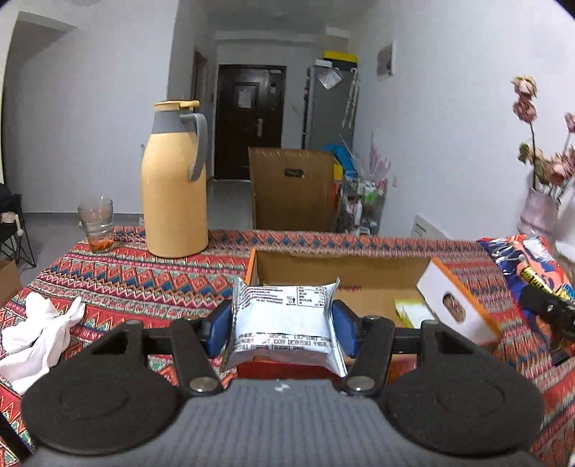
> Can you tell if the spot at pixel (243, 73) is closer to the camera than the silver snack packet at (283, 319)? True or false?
false
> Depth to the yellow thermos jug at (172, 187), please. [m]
0.46 m
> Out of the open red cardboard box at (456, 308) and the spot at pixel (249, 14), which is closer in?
the open red cardboard box at (456, 308)
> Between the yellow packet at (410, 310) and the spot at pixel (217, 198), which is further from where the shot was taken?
the spot at pixel (217, 198)
